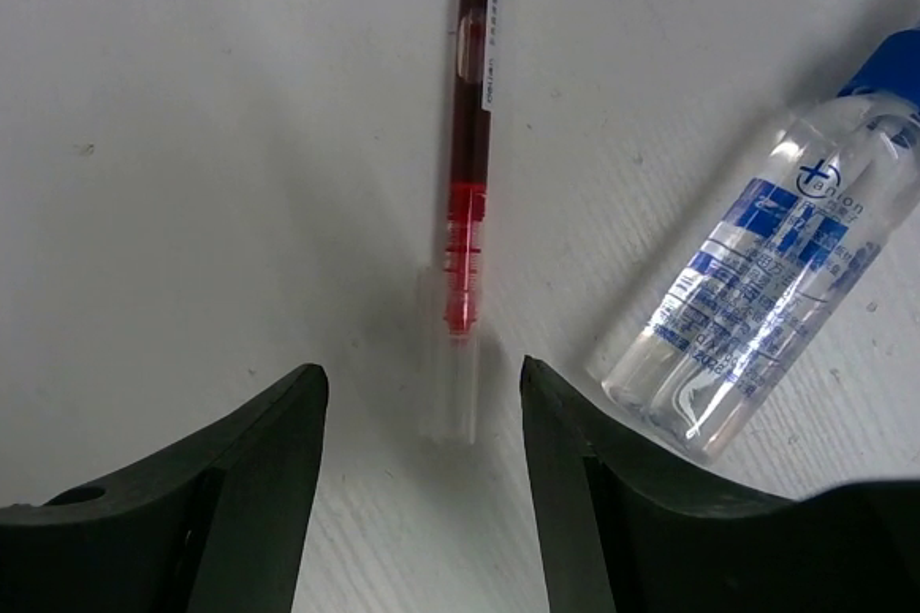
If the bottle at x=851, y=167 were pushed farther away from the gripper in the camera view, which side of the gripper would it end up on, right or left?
right
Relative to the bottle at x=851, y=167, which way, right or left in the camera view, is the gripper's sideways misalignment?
left
